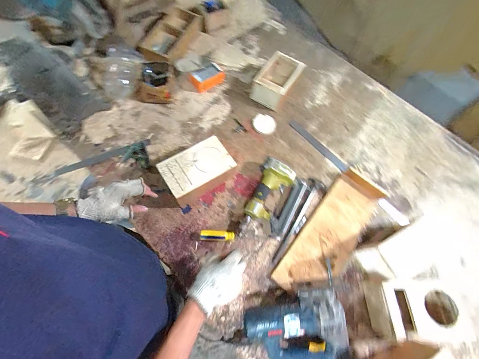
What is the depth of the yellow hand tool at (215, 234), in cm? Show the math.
Edge pixels: (199, 234), (235, 235)
Real size across the line of sight ~ 10.3 cm
Size in pixels = sqrt((235 - 199)**2 + (235 - 234)**2) = 36 px
Focal length ~ 220 px
Distance from the camera = focal length * real size / size in pixels = 220 * 10.3 / 36 = 62.9 cm
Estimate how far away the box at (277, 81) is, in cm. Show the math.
Edge pixels: (290, 56), (258, 103)
Real size across the line of sight ~ 22.1 cm
Size in pixels = sqrt((290 - 258)**2 + (103 - 56)**2) = 57 px
Distance from the camera = focal length * real size / size in pixels = 220 * 22.1 / 57 = 85.3 cm
